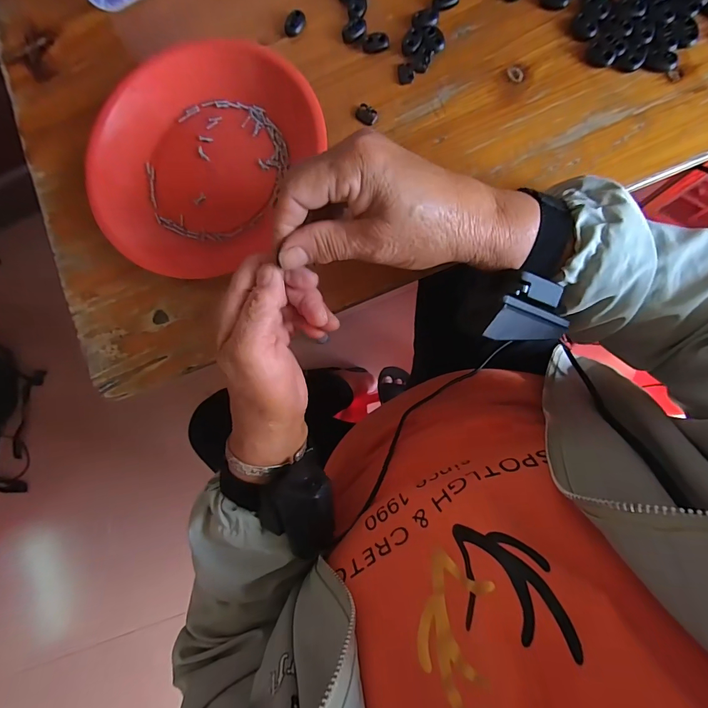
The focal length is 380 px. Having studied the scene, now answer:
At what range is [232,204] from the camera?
1.050ft

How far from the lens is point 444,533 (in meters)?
0.217

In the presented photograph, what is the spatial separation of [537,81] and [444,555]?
0.354m

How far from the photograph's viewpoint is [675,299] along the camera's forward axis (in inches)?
9.14

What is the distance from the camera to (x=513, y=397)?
33.9 cm

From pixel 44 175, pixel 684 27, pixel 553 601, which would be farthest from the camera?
pixel 44 175

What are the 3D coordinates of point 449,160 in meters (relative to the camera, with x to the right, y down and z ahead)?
(0.077, -0.157, 0.308)

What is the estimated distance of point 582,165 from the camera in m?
0.295

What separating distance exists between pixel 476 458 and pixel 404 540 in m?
0.071

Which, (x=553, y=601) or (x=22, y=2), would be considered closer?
(x=553, y=601)

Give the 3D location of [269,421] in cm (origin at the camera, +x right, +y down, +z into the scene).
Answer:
(-5.2, 4.2, 23.5)

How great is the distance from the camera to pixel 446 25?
0.312 m

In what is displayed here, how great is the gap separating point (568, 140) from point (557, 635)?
0.327 m

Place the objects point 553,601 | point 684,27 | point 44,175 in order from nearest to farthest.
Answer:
point 553,601 → point 684,27 → point 44,175

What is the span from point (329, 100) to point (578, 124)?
0.201m

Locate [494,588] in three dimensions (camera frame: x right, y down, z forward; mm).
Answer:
(64, 107, 173)

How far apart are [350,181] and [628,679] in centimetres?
23.8

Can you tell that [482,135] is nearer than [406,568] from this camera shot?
No

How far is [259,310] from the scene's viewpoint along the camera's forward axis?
8.83 inches

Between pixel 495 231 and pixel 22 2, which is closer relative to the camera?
pixel 495 231

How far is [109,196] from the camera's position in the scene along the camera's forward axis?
1.036 feet

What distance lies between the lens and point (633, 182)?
0.971 ft

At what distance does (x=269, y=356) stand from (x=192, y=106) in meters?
0.258
